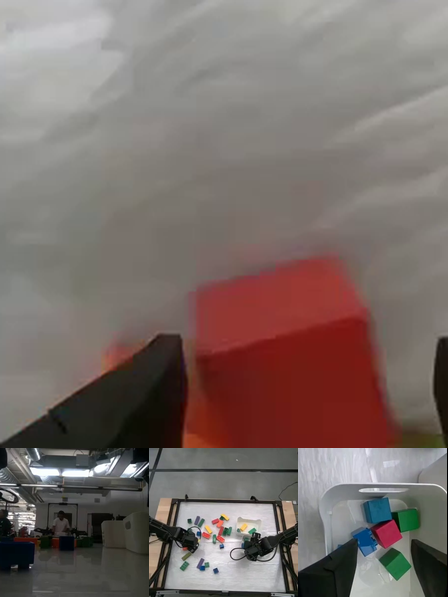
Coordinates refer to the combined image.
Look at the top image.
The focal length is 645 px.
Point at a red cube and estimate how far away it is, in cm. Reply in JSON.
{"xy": [286, 371], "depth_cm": 10.9}
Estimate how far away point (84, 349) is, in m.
0.140
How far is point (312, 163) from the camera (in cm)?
12.9
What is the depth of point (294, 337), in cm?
10.8
